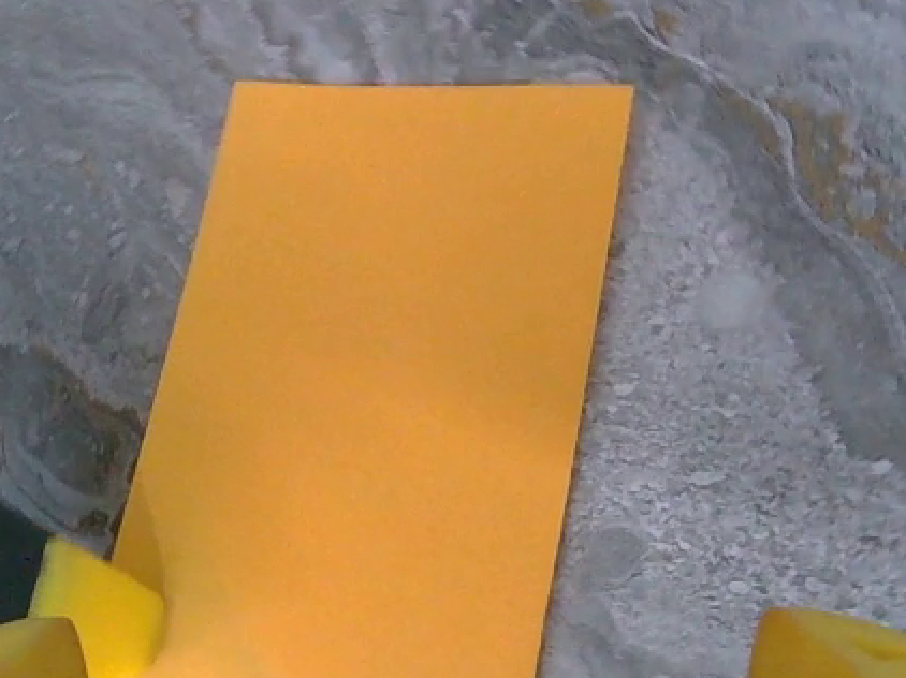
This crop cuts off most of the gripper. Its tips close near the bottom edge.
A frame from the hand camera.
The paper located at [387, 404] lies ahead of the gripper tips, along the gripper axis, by 93 mm.
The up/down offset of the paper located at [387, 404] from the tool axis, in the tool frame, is 21 mm down.
